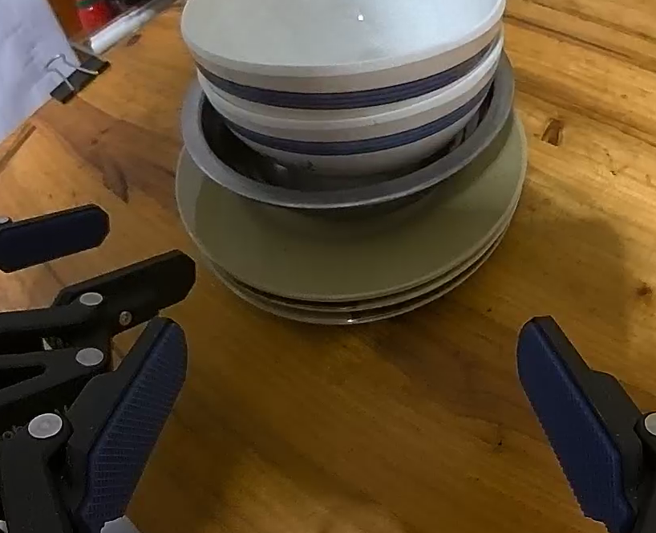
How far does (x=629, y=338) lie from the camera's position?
0.165 m

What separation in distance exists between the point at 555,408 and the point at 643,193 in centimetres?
15.6

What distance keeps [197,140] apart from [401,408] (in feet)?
0.398

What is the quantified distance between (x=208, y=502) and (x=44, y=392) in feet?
0.303

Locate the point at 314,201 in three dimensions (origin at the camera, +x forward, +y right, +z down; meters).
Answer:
(0.148, -0.004, -0.020)

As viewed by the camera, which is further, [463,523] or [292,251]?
[292,251]

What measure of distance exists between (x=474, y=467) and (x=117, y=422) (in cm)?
12.2

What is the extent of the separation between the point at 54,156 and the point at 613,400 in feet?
1.092

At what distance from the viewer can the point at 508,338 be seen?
17.7 centimetres

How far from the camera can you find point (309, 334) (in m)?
0.195

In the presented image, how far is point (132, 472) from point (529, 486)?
12.7cm

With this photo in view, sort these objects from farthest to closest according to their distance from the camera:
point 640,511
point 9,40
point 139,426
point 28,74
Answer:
1. point 28,74
2. point 9,40
3. point 139,426
4. point 640,511

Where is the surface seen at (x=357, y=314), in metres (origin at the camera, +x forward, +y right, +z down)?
(0.176, 0.010, 0.017)

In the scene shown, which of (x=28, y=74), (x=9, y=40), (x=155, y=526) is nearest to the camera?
(x=155, y=526)

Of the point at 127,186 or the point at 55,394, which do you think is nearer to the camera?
the point at 55,394

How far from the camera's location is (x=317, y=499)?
6.31 inches

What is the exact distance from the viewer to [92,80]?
0.334 meters

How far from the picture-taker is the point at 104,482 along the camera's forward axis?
7.2 cm

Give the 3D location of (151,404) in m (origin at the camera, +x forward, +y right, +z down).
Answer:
(0.095, -0.036, 0.029)

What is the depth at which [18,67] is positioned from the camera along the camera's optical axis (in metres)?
0.929

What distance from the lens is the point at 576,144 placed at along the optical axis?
0.712 ft

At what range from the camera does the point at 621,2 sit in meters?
0.275

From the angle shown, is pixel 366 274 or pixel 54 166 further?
pixel 54 166
